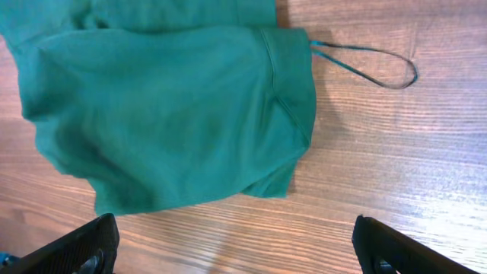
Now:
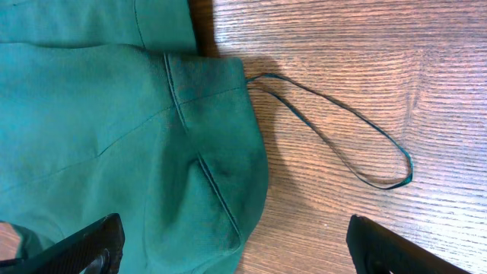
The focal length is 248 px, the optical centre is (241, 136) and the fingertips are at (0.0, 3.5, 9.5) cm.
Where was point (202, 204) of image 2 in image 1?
[284, 123]
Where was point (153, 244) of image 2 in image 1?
[250, 155]
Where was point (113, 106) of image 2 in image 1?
[222, 66]
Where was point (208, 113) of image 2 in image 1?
[289, 65]
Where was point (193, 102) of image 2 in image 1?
[281, 58]
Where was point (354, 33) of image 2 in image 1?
[377, 14]
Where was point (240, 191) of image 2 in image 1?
[304, 114]
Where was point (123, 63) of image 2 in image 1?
[232, 37]
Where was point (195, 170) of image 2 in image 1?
[278, 103]
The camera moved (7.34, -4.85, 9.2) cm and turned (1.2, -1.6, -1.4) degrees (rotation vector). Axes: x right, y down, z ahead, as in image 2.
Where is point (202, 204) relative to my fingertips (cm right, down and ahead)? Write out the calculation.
Match in image 1: (284, 123)
Lens distortion: small
Without the rotation = (284, 123) rotated by (-1.2, 1.6, 1.4) degrees = (291, 129)
Disparity in x = 291 - 202 = 89 px
Pixels from centre = 291 - 241 = 50 px
Depth = (focal length * move right - pixels from centre * move ahead) / disparity = (248 * 7.34 - 50 * 9.2) / 89 = (1820.32 - 460) / 89 = 1360.32 / 89 = 15.3 cm
Right of the camera = (x - centre x) * depth / focal length = (202 - 241) * 15.3 / 248 = -2.4 cm
Down from the camera = (y - centre y) * depth / focal length = (204 - 136) * 15.3 / 248 = 4.2 cm
Offset = (right, down, depth) - fingertips = (-2.4, 4.2, 15.3) - (0.0, 3.5, 9.5) = (-2.4, 0.7, 5.8) cm
Between the fingers? no
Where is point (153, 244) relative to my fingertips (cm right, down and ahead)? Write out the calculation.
Match in image 1: (250, 155)
Lens distortion: small
Without the rotation = (250, 155) rotated by (-1.2, 1.6, 1.4) degrees = (256, 161)
Disparity in x = 256 - 153 = 103 px
Pixels from centre = 256 - 241 = 15 px
Depth = (focal length * move right - pixels from centre * move ahead) / disparity = (248 * 7.34 - 15 * 9.2) / 103 = (1820.32 - 138) / 103 = 1682.32 / 103 = 16.3 cm
Right of the camera = (x - centre x) * depth / focal length = (153 - 241) * 16.3 / 248 = -5.8 cm
Down from the camera = (y - centre y) * depth / focal length = (244 - 136) * 16.3 / 248 = 7.1 cm
Offset = (right, down, depth) - fingertips = (-5.8, 7.1, 16.3) - (0.0, 3.5, 9.5) = (-5.8, 3.6, 6.8) cm
Between the fingers? no
